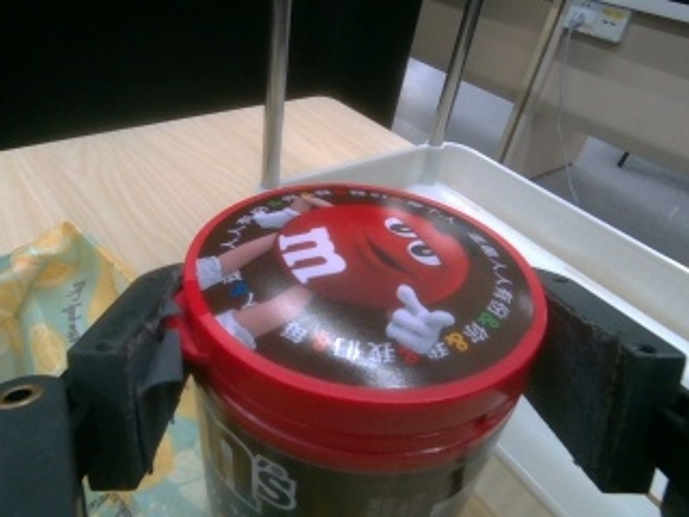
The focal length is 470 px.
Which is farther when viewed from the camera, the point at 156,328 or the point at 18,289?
the point at 18,289

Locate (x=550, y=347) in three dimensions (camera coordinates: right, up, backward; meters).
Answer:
(0.037, -0.016, -0.087)

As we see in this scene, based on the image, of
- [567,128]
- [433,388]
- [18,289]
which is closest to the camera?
[433,388]

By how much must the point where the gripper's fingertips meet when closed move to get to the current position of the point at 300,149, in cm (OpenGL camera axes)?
(-4.9, 12.9, -41.2)

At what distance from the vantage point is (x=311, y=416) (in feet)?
0.212

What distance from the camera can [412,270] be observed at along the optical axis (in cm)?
8.7

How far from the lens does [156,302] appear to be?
75 millimetres

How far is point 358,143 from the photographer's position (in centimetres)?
55.8

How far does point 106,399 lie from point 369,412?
36 millimetres

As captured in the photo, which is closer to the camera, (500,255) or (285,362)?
(285,362)

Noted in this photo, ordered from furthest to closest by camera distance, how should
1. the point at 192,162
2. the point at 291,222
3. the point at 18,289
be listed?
the point at 192,162 > the point at 18,289 > the point at 291,222

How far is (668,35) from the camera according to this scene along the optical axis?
126.1cm

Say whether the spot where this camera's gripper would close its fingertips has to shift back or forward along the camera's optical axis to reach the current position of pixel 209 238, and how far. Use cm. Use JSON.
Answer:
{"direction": "back", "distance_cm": 2.4}

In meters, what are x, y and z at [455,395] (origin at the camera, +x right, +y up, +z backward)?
(0.015, -0.019, -0.066)

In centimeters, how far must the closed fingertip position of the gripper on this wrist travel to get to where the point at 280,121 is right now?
19.7

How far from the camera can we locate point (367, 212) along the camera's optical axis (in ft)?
0.332

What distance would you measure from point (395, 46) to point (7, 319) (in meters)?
1.180

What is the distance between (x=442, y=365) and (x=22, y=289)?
7.73 inches

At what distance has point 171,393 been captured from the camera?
0.073 metres

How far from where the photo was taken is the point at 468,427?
7.0 cm

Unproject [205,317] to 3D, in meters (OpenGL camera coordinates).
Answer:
(-0.022, -0.009, -0.071)

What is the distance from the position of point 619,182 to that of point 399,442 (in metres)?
2.253

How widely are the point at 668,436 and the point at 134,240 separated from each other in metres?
0.368

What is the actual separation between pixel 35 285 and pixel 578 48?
5.236 feet

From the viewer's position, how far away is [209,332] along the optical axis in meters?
0.069

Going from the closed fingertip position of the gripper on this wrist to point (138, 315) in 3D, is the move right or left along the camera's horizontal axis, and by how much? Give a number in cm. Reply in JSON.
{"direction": "left", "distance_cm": 3.1}
